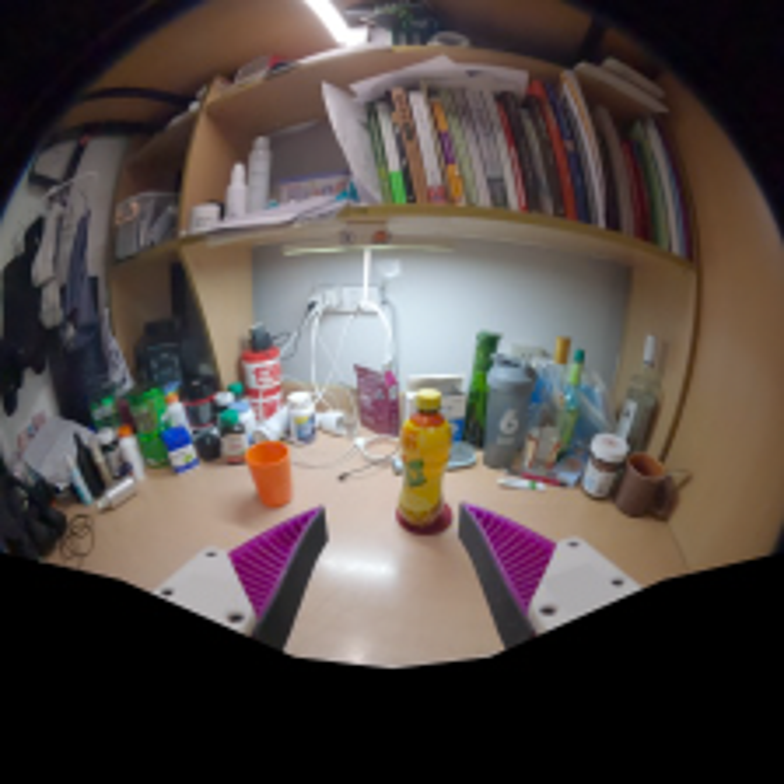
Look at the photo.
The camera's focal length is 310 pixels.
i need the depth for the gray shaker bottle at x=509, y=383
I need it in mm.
516
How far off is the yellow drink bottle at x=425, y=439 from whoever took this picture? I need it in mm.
371
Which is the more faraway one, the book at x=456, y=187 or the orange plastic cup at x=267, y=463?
orange plastic cup
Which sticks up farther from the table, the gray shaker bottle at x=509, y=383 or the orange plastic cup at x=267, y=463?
gray shaker bottle
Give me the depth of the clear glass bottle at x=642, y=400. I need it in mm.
454
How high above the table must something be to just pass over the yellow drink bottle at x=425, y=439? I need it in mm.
209
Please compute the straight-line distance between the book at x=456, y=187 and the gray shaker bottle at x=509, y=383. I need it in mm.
341
